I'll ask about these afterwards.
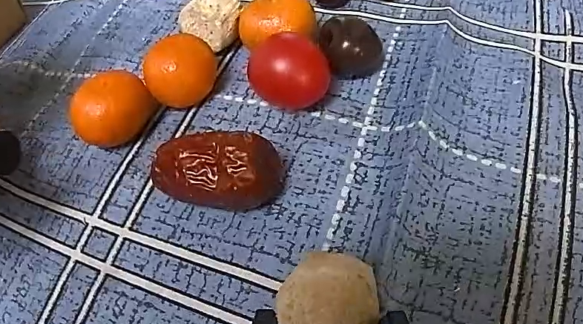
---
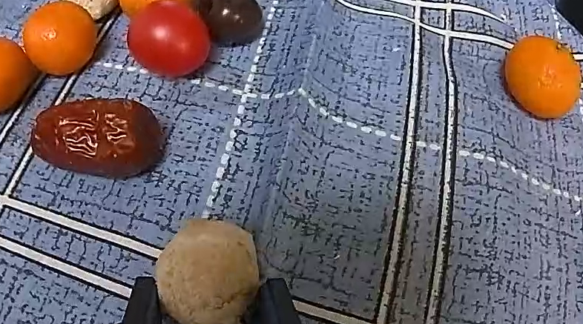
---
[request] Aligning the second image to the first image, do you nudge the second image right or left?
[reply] Right.
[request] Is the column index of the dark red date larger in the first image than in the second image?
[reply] Yes.
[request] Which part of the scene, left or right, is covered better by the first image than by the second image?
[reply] Left.
